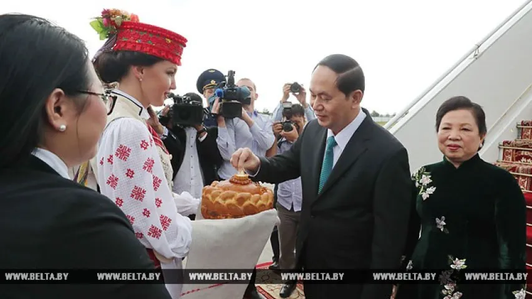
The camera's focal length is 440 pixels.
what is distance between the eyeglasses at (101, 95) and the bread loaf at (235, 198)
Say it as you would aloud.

two feet

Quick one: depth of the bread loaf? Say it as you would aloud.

five feet

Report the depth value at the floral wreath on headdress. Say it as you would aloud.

five feet

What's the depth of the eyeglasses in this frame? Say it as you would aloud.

three feet

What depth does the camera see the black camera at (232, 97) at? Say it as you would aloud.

nine feet

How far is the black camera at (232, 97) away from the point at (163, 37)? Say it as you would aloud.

four feet

